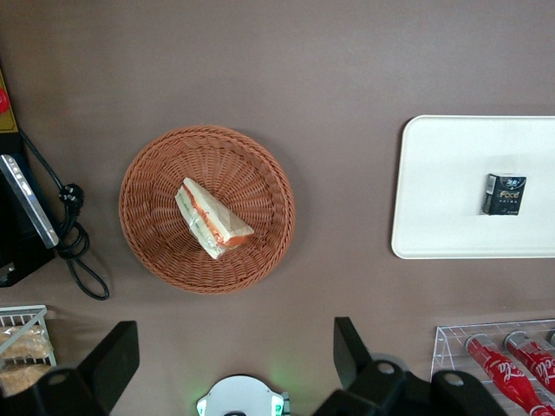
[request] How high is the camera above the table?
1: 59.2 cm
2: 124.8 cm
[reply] 1: 59.2 cm
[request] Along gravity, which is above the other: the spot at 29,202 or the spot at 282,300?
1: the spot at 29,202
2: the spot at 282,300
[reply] 1: the spot at 29,202
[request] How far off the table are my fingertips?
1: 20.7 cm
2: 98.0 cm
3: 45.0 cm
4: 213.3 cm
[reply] 3: 45.0 cm
